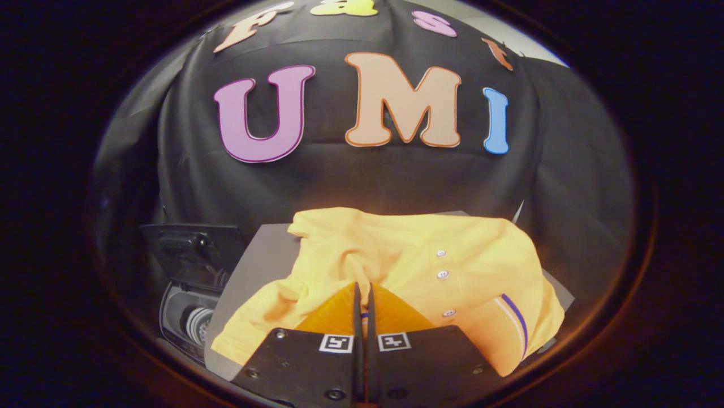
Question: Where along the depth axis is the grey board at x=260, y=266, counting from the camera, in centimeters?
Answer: It's roughly 20.4 centimeters from the lens.

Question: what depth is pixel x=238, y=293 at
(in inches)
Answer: 6.0 inches from the camera.

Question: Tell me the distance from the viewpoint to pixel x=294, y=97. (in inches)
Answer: That's 13.8 inches.

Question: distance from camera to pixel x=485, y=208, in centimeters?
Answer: Approximately 60.4 centimeters.

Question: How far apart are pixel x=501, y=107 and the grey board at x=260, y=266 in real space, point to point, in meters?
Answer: Best guess: 0.804 meters.

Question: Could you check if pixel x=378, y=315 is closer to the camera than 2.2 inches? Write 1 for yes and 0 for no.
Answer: 0

